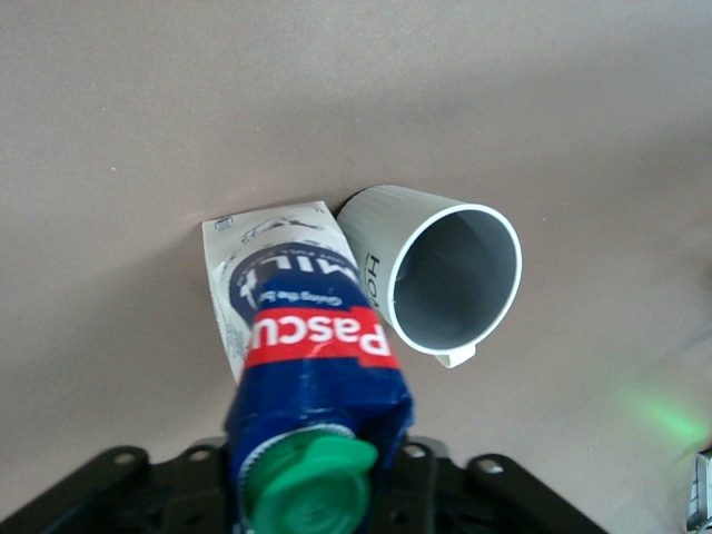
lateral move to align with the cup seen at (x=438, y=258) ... Right: 6 centimetres.
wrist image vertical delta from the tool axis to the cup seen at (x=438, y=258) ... Up: 6 centimetres.
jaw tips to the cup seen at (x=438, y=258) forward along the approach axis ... 13 centimetres.
